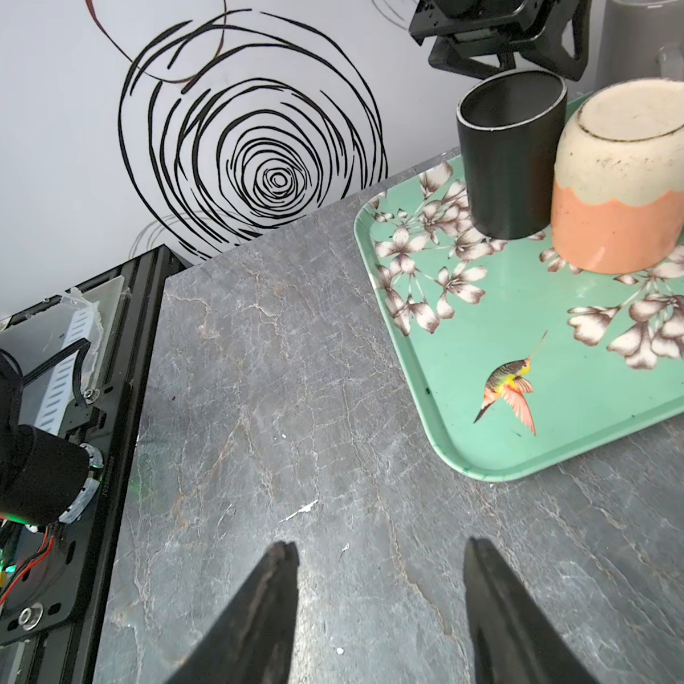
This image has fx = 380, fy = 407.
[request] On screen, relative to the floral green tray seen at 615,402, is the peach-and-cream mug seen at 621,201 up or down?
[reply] up
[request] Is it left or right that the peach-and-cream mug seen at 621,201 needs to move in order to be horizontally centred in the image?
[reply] left
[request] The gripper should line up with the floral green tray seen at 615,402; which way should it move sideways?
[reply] right
